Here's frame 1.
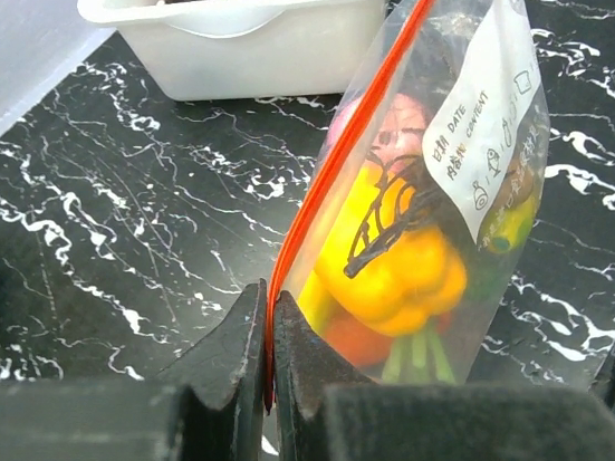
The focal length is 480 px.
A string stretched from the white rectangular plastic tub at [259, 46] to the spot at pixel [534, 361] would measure 14.4 inches.
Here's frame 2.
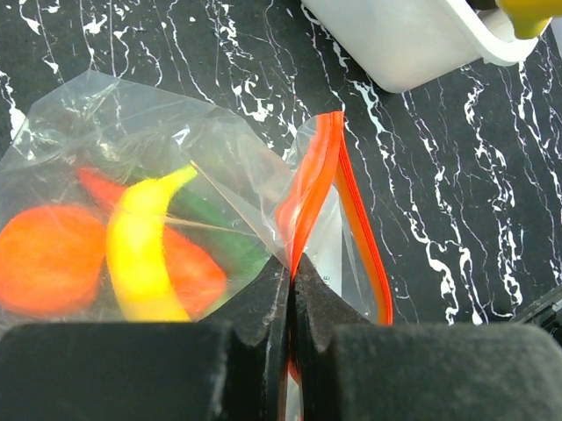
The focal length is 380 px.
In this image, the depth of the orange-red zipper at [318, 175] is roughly 5.3 inches.
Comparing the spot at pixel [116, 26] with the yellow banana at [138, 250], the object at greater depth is the spot at pixel [116, 26].
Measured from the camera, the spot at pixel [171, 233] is 10.4 inches away.
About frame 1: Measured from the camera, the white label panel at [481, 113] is 8.5 inches away.
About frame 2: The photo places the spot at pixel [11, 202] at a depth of 10.7 inches.
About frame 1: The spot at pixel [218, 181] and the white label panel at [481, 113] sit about 13.5 inches from each other.
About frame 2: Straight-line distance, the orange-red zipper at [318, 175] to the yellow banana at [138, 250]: 6.3 inches.
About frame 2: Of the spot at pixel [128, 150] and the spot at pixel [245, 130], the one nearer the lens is the spot at pixel [128, 150].
